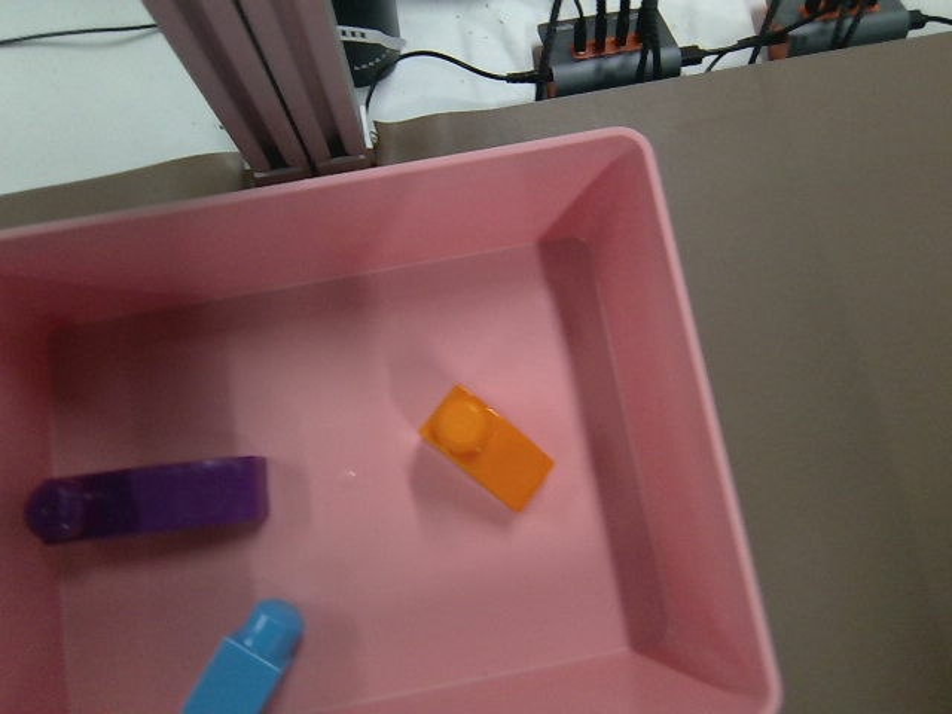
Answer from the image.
(1) How far should the jaws open to grab the orange block seen at column 473, row 438? Tell me briefly.
Solution: I'd put it at 30 mm.
(2) Tell me the distance between the orange block seen at column 473, row 438 and the shallow pink plastic tray seen at column 292, row 323. Tell me briefly.
Solution: Around 133 mm.
